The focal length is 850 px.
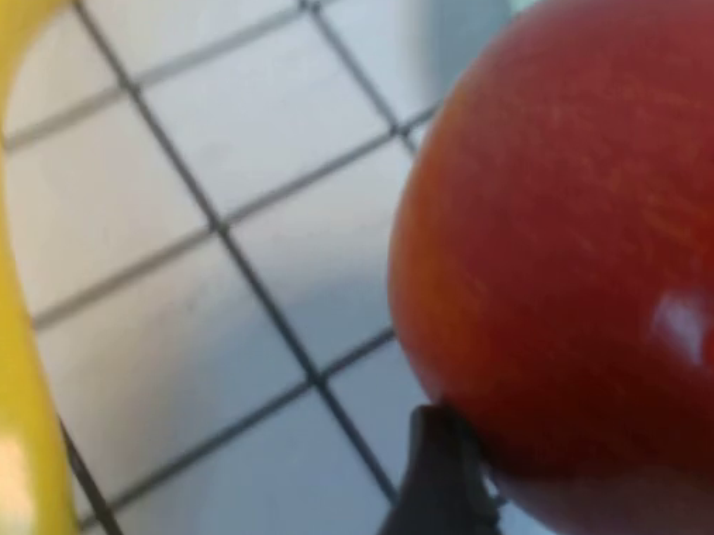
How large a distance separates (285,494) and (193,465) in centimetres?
1.8

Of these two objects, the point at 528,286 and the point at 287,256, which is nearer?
the point at 528,286

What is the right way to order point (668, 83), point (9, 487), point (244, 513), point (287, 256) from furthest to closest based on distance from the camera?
1. point (287, 256)
2. point (244, 513)
3. point (9, 487)
4. point (668, 83)

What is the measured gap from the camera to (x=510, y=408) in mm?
97

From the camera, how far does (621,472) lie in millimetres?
92

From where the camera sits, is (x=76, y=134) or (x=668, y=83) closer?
(x=668, y=83)

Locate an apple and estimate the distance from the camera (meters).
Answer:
[607,271], 0.087 meters

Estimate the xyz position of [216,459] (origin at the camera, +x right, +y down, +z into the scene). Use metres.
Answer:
(-0.027, 0.036, 0.159)

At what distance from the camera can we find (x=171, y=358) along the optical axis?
0.548ft

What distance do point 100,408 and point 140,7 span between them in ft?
0.311

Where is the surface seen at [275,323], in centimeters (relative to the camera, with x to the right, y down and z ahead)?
(-1.6, 1.1, 17.1)

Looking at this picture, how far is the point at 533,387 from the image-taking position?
0.094 m

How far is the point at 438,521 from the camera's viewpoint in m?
0.085

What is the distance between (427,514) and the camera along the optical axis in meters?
0.086

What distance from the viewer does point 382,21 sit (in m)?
0.204

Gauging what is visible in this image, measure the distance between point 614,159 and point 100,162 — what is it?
12.6 cm

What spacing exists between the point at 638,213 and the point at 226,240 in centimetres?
10.7

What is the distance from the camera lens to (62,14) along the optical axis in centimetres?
19.7
